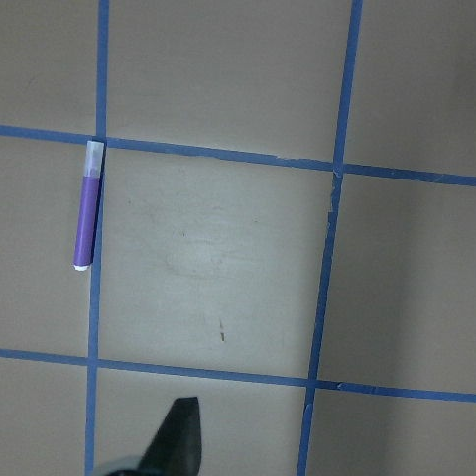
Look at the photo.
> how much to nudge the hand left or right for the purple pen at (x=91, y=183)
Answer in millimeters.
227 mm left
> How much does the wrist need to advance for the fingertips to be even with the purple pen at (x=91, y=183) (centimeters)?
31.3 cm
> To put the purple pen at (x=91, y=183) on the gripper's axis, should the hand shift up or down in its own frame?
up
